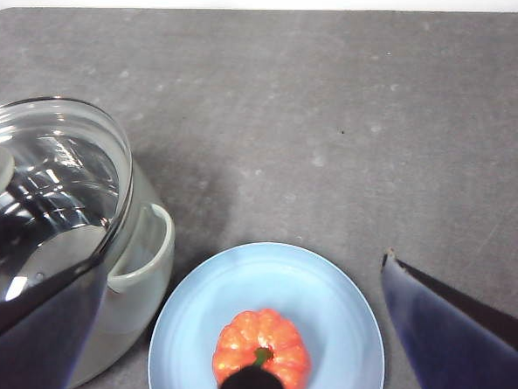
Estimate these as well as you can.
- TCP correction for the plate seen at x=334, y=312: right: 8.3 centimeters, down: 16.5 centimeters
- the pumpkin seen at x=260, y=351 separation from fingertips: 19.3 centimeters
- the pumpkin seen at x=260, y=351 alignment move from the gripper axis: right: 1.2 centimeters, down: 15.1 centimeters
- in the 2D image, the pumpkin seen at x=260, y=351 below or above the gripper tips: below
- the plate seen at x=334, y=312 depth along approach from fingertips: 18.1 centimeters
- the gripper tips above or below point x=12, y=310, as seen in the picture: above
